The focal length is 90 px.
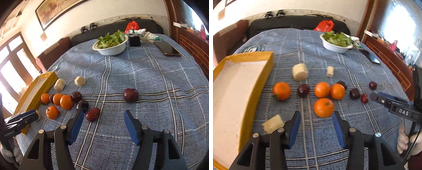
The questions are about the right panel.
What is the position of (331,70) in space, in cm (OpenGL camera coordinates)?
(3.8, 3.8, -23.3)

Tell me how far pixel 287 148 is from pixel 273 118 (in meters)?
0.07

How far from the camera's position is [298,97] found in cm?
18.4

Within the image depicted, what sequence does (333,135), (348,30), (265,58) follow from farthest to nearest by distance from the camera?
1. (348,30)
2. (265,58)
3. (333,135)

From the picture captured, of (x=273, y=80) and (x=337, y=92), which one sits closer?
(x=337, y=92)

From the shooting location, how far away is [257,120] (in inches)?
4.95

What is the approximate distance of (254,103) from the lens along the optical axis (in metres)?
0.12

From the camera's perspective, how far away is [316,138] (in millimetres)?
130

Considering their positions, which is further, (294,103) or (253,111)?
(294,103)

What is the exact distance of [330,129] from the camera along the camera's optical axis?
0.472 feet

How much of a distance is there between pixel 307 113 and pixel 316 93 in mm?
45

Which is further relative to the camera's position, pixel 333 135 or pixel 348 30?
pixel 348 30

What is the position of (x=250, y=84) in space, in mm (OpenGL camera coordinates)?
(-172, 5, -177)

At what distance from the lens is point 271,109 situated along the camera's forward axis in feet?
0.49

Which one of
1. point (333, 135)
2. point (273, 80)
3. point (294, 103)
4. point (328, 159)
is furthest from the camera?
point (273, 80)

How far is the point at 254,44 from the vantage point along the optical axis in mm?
335

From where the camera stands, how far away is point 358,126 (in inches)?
6.03

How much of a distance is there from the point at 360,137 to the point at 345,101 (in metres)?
0.14

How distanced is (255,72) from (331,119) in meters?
0.24

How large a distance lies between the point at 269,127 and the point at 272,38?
0.48 meters

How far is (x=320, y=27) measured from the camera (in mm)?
977

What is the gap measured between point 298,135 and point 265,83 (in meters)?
0.14

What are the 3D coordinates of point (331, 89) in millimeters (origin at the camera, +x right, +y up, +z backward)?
(30, -9, -186)
